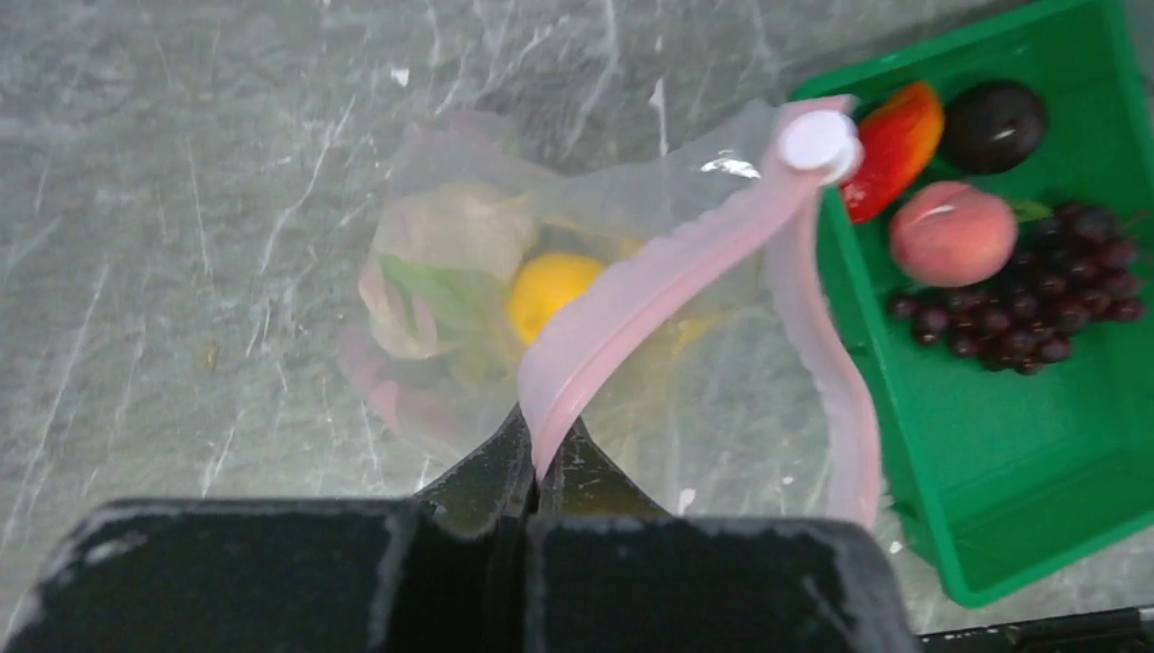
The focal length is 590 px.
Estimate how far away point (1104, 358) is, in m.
0.470
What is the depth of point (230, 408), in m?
0.386
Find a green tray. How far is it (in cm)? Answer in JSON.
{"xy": [1019, 455], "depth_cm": 46.3}
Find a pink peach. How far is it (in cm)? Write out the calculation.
Position in the image: (955, 225)
Endpoints: (953, 181), (953, 286)
Size in the image = 286 − 181 = 105 px
True size ≈ 7.1 cm
Depth = focal length × true size / size in the image = 590 × 7.1 / 105 = 39.9 cm
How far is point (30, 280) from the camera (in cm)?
36.8
